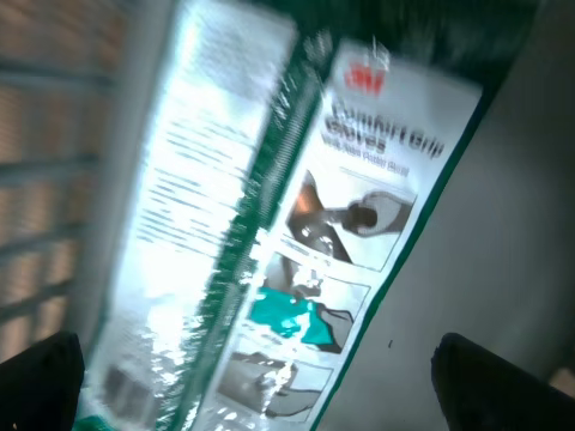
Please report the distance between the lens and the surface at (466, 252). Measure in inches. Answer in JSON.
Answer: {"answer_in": 8.8}
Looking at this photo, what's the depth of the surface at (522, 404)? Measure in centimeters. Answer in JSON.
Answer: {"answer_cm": 6.9}
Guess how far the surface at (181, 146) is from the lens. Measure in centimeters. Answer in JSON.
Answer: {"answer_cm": 18.4}
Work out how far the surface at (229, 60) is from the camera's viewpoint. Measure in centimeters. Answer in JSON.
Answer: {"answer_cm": 17.1}
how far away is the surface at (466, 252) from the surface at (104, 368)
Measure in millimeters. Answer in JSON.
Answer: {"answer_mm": 221}
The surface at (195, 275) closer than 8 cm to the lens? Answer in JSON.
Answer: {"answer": false}
